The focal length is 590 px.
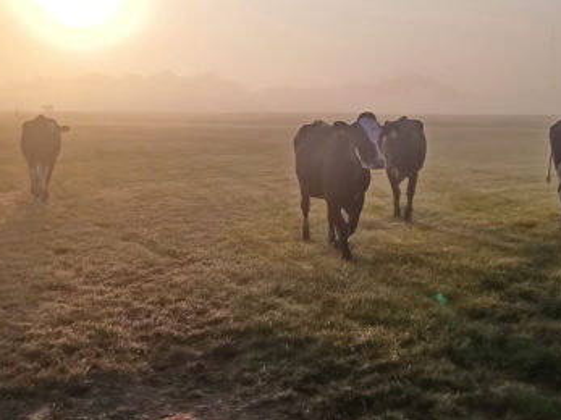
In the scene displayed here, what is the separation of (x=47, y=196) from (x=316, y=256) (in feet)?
45.1

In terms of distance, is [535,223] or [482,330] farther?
[535,223]

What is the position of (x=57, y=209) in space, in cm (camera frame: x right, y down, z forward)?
(-801, -7, 2089)

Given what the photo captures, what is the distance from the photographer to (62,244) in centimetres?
1572

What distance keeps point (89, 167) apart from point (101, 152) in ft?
34.7

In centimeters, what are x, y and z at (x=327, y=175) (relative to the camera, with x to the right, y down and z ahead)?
(109, -86, 1407)

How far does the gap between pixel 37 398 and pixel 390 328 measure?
5.22 meters

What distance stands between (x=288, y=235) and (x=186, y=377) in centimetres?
821

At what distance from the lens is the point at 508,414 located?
23.6 feet

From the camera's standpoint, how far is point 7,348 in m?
9.20

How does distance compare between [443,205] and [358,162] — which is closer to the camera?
[358,162]

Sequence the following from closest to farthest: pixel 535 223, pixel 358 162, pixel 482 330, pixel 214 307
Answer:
pixel 482 330, pixel 214 307, pixel 358 162, pixel 535 223

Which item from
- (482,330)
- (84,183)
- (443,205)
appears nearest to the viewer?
(482,330)

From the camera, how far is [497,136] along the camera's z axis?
76.6 metres

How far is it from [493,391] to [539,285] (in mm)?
4000

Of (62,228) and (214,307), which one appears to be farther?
(62,228)

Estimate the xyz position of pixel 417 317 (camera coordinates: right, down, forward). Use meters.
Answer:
(2.22, 1.71, 9.91)

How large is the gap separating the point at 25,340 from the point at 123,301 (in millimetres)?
2175

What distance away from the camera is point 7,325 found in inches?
397

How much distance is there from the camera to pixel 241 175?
31.8 meters

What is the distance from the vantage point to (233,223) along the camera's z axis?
18411mm

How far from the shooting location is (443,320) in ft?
32.0

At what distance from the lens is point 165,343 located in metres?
9.63
